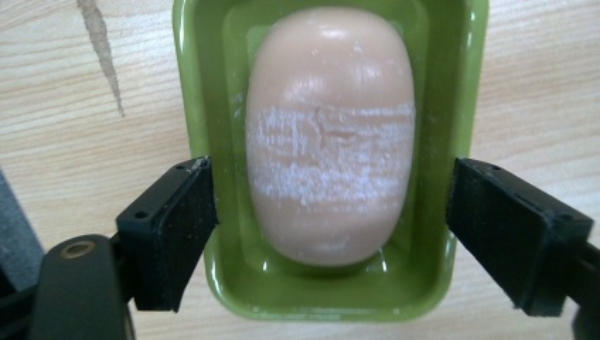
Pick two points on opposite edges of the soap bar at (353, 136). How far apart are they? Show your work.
Physical size ≈ 4.7 cm
Opposite edges: (246, 136), (412, 136)
Size in the image = 412 - 246 = 166 px
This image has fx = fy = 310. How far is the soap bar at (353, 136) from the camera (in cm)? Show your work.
Depth = focal length * physical size / size in the image = 310 * 4.7 / 166 = 8.8 cm
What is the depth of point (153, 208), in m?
0.066
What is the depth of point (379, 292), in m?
0.126
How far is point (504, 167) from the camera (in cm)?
13.5
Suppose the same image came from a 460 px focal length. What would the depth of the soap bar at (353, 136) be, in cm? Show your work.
Depth = focal length * physical size / size in the image = 460 * 4.7 / 166 = 13.0 cm
